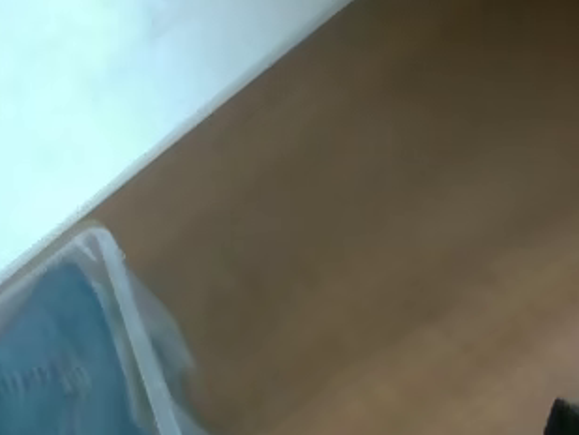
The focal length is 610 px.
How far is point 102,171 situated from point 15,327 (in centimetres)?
29.3

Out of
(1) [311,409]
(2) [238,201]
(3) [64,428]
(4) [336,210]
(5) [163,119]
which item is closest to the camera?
(3) [64,428]

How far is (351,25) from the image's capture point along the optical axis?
765mm

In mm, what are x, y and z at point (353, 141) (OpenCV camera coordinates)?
(64, -79, 649)

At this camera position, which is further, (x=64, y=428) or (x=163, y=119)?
(x=163, y=119)

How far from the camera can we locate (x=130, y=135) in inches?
29.49

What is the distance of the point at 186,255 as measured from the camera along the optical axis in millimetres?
653

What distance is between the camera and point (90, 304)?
0.499 m

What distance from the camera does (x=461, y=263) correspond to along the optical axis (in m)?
0.518

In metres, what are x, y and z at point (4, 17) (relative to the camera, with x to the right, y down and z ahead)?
(-0.295, -0.208, 0.597)

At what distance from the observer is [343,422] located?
478 millimetres

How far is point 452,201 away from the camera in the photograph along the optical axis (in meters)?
0.555

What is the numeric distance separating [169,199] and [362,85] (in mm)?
257

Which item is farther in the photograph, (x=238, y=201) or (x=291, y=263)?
(x=238, y=201)

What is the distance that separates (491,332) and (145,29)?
1.572ft

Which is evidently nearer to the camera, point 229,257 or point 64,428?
point 64,428

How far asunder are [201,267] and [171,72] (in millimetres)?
251

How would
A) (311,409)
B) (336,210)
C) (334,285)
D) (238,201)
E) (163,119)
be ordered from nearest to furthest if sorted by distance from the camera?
(311,409), (334,285), (336,210), (238,201), (163,119)

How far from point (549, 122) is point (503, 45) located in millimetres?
117

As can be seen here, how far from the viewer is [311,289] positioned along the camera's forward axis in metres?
0.562

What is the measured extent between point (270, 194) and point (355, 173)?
0.093 metres

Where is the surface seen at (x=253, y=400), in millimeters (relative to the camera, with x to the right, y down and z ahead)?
(-31, 157, 520)

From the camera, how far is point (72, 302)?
1.650 feet
